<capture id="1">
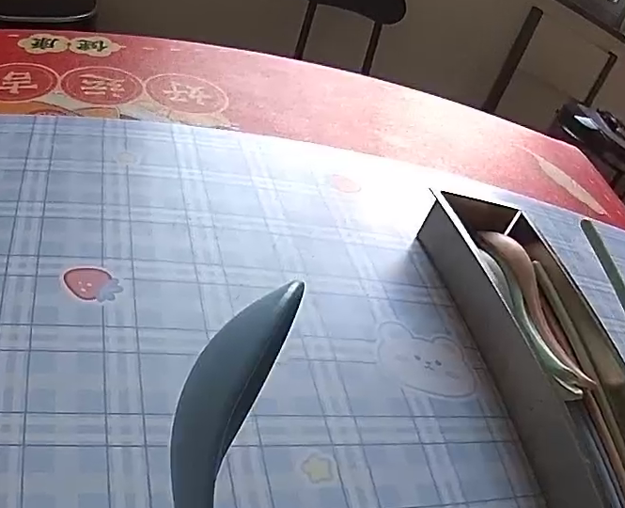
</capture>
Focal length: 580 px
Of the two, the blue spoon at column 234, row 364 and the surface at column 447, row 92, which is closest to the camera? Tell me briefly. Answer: It's the blue spoon at column 234, row 364.
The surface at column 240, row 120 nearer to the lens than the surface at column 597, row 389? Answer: no
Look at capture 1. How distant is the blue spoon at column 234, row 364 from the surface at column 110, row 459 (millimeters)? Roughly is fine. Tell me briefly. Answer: Best guess: 137 mm.
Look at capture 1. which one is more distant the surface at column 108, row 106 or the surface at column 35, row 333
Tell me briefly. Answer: The surface at column 108, row 106 is further away.
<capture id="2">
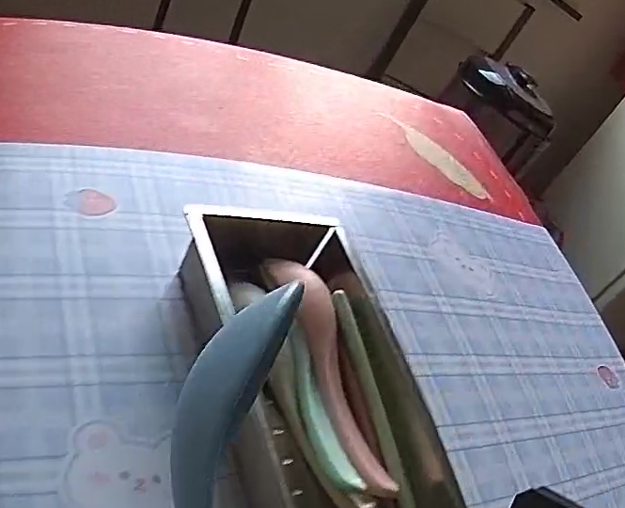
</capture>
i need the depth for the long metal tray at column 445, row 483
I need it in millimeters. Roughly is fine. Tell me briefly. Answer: It's 248 mm away.
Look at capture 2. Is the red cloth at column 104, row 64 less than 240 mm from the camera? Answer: no
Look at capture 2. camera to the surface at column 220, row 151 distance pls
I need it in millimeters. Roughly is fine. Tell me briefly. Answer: Around 414 mm.
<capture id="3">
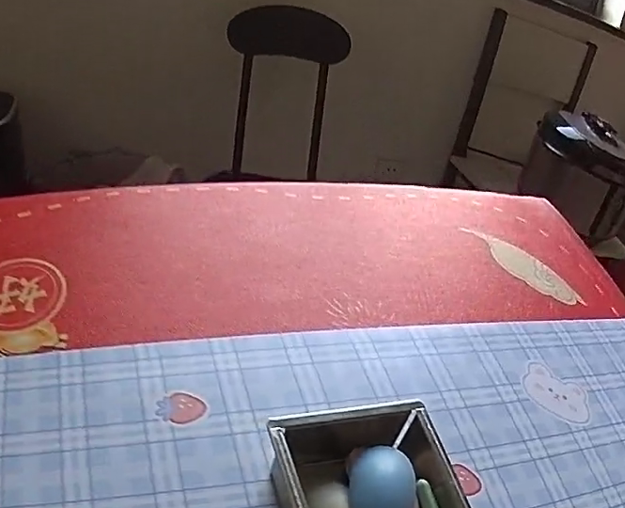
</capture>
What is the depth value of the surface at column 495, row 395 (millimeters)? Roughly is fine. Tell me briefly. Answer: 405 mm.
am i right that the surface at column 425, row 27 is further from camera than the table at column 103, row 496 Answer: yes
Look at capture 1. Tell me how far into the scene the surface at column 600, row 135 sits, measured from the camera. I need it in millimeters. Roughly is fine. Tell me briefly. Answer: 1316 mm from the camera.
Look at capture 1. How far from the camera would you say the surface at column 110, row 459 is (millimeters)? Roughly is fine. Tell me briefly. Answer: It's about 210 mm away.
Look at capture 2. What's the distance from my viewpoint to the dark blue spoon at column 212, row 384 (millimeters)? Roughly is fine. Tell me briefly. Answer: Around 105 mm.
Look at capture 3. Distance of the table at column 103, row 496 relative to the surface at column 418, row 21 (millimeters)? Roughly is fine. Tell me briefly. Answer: It comes to 1269 mm.
